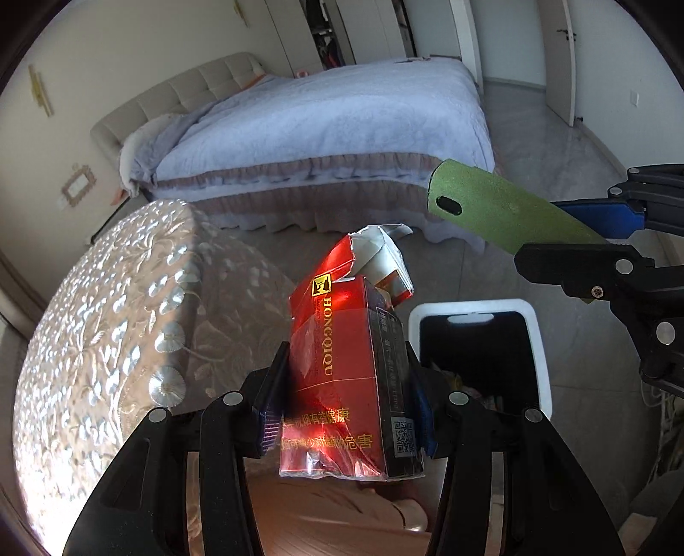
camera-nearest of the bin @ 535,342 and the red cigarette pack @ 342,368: The red cigarette pack.
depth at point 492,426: 60 millimeters.
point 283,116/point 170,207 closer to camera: Point 170,207.
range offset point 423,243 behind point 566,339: 338 millimeters.
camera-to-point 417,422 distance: 74 millimeters.
